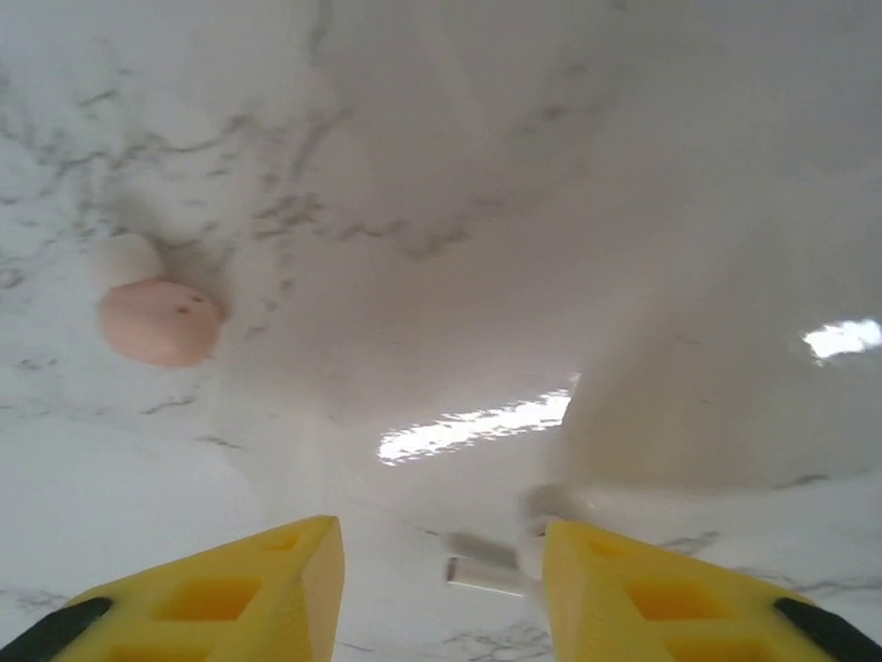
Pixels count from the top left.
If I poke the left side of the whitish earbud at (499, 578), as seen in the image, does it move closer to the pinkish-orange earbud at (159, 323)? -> no
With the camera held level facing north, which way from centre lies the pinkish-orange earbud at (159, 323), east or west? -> west
